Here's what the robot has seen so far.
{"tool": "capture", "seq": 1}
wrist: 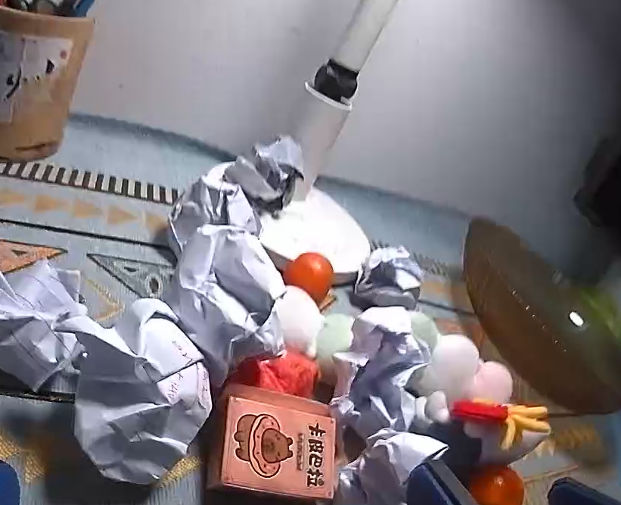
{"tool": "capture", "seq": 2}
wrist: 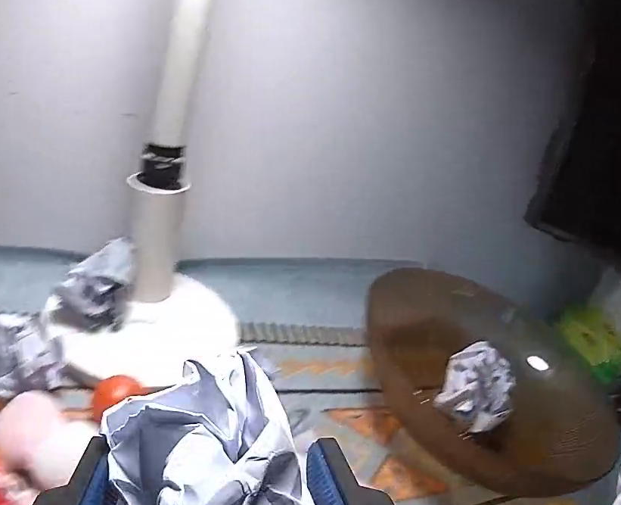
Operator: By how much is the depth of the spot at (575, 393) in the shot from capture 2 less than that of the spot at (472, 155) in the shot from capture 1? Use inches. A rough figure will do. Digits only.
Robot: 7
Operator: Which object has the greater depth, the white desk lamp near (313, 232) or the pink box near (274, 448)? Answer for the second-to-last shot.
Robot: white desk lamp
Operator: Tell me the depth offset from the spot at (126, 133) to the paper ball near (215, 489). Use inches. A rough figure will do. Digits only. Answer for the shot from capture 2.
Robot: -12
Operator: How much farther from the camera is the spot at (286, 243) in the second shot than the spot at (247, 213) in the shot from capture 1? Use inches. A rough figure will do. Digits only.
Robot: 8
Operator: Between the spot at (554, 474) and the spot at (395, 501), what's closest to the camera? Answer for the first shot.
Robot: spot at (395, 501)
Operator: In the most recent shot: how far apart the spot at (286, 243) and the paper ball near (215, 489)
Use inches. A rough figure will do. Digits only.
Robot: 16
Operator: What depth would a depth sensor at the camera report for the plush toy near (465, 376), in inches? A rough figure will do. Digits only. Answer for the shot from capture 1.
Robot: 12
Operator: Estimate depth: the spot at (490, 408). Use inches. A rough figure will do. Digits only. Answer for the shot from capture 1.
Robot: 9
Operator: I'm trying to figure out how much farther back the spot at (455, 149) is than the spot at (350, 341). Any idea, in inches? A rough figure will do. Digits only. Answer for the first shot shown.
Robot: 11
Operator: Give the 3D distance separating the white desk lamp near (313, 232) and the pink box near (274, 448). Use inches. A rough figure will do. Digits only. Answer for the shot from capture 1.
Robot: 9
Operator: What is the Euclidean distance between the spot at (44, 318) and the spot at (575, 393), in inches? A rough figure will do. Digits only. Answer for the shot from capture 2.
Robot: 20
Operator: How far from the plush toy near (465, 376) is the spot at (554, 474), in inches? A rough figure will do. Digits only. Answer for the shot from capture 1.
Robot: 6
